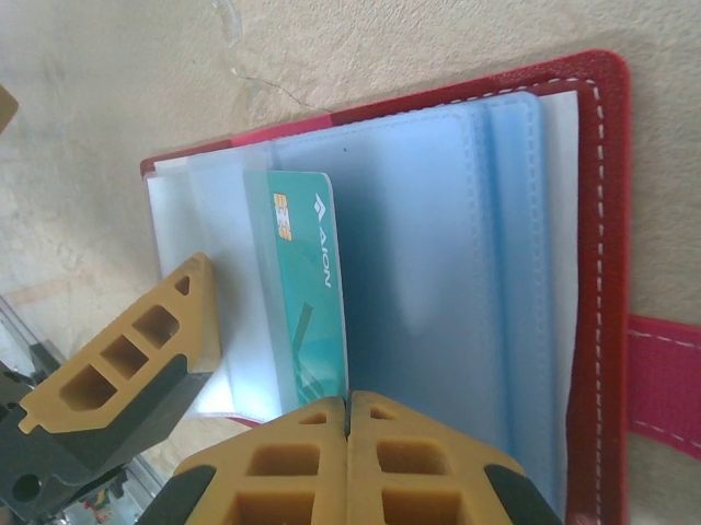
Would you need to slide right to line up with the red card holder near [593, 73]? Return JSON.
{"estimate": true}
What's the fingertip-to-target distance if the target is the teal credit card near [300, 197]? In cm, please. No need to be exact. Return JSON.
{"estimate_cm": 5}
